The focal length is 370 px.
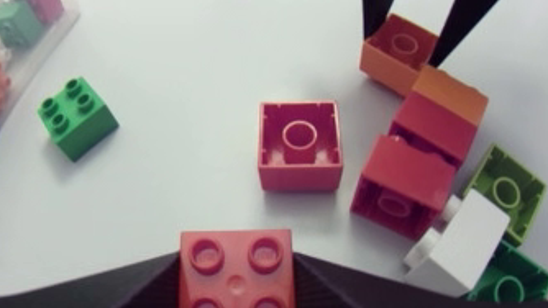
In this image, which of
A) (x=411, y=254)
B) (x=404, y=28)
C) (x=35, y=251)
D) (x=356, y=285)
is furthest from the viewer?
(x=404, y=28)

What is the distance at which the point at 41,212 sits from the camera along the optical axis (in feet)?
0.513

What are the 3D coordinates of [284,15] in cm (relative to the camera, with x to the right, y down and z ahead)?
(0.8, -8.5, 21.8)

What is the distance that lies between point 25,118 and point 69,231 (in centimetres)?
9.1

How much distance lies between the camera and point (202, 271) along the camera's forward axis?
0.091 meters

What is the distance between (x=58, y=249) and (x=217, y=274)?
0.099m

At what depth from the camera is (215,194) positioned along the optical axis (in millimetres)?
157

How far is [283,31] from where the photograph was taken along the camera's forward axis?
0.210 m

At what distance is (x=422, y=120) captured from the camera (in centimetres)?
13.4

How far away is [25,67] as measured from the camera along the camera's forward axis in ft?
0.652

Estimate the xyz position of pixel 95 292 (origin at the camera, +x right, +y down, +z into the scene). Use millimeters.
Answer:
(-32, 25, 58)

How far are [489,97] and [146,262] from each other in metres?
0.185

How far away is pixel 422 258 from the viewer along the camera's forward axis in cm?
11.6

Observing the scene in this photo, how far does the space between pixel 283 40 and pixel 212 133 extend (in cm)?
7.3

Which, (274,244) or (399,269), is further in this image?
(399,269)

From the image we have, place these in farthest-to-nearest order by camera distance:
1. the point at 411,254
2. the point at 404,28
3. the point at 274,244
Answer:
the point at 404,28, the point at 411,254, the point at 274,244

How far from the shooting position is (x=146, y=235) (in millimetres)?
149

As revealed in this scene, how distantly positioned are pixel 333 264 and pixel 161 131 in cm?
12.0

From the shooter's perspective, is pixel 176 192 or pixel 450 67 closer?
pixel 176 192

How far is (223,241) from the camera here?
99 millimetres

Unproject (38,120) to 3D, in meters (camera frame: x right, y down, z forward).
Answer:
(-0.139, -0.021, 0.188)

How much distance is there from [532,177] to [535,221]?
0.029 m

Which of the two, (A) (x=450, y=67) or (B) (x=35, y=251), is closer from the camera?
(B) (x=35, y=251)
